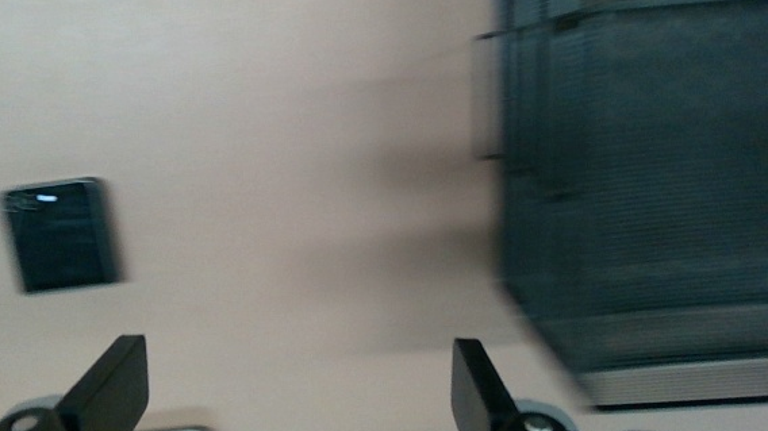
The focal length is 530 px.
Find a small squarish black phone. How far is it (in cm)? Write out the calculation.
Location: (60, 235)
Opposite edges: (51, 182), (71, 288)
Apparent size = sqrt((71 - 51)**2 + (288 - 182)**2) = 108 px
True size ~ 8.5 cm
Depth = focal length * true size / apparent size = 530 * 8.5 / 108 = 41.7 cm
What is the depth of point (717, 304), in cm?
36.6
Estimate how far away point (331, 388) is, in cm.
42.2
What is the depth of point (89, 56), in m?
0.377
